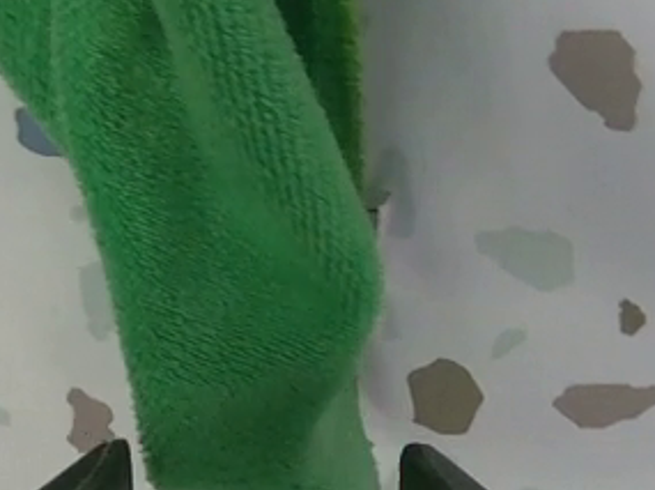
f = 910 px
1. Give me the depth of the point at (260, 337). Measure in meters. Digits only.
0.134
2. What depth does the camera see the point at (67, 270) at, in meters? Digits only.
0.180
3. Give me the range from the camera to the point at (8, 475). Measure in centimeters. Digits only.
21.1
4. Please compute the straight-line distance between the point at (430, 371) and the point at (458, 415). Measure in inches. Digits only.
0.5
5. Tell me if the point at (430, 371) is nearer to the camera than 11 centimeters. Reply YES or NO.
NO
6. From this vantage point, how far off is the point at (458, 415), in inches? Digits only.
7.7
